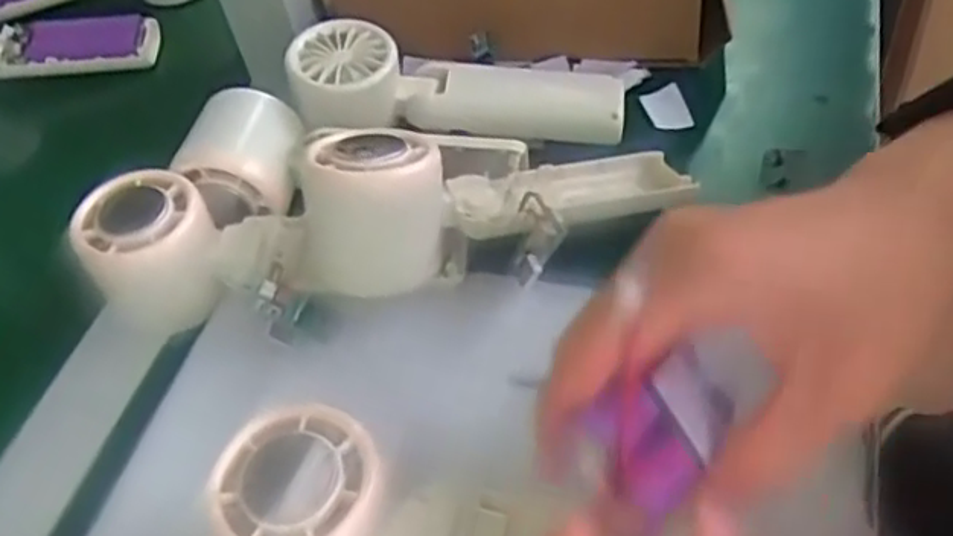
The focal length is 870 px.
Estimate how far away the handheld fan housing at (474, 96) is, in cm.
42.9
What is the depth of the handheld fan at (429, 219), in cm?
36.8
